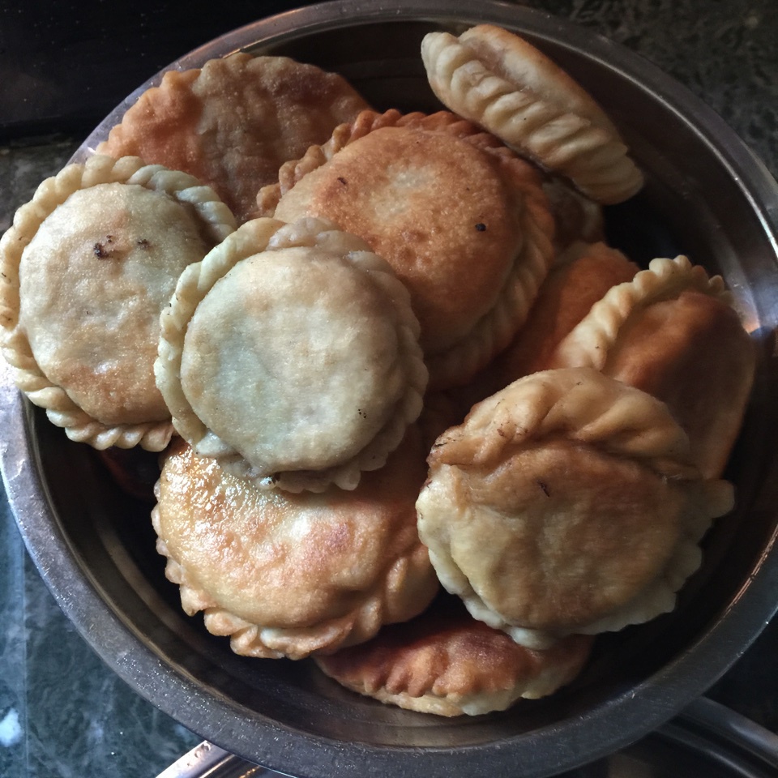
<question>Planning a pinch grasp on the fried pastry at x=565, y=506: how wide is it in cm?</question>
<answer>7.4</answer>
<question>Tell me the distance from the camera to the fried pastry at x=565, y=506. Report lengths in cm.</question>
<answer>31.7</answer>
